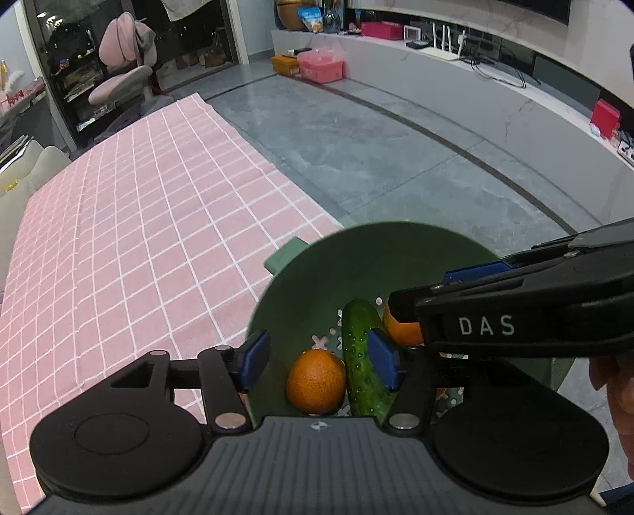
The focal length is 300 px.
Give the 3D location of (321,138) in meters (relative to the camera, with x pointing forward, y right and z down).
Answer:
(1.224, 0.006, -0.553)

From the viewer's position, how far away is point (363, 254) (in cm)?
22.8

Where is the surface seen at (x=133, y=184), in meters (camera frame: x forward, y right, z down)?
(0.444, -0.338, -0.144)

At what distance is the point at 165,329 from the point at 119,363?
68 millimetres

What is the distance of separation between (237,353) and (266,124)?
4.853 ft

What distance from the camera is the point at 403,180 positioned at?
1003 mm

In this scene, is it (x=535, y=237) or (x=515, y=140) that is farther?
(x=515, y=140)

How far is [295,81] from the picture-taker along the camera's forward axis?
68.79 inches

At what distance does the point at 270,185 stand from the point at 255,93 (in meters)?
1.70

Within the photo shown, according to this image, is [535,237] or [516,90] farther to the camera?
[516,90]

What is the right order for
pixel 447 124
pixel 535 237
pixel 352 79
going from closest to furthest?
pixel 535 237 → pixel 447 124 → pixel 352 79

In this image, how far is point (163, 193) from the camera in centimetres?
40.9

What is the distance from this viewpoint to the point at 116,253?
0.34 meters

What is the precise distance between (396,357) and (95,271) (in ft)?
1.34

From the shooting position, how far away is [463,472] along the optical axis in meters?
0.04

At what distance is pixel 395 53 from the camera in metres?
1.27

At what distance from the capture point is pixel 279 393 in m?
0.18

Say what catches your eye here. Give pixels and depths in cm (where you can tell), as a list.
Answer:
- pink checked tablecloth (150, 221): 37.2 cm
- green colander bowl (356, 261): 23.0 cm
- cucumber (362, 356)
